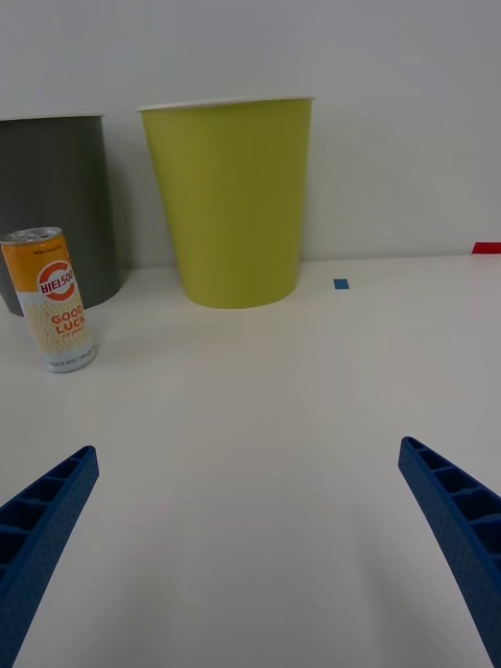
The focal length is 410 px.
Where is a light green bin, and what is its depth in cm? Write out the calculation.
Pixel: (234, 193)
Edges: (225, 100), (233, 306)
Apparent size = sqrt((233 - 225)**2 + (306 - 100)**2) = 206 px
Real size ~ 22.9 cm
Depth = focal length * real size / apparent size = 410 * 22.9 / 206 = 45.6 cm
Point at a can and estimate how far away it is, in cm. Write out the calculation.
Pixel: (41, 269)
Edges: (28, 229), (75, 370)
Apparent size = sqrt((75 - 28)**2 + (370 - 229)**2) = 149 px
Real size ~ 14.0 cm
Depth = focal length * real size / apparent size = 410 * 14.0 / 149 = 38.5 cm
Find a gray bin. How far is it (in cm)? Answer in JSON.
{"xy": [41, 172], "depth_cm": 45.3}
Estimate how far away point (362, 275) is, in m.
0.602
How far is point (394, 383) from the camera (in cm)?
36.2
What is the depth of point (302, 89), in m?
0.555
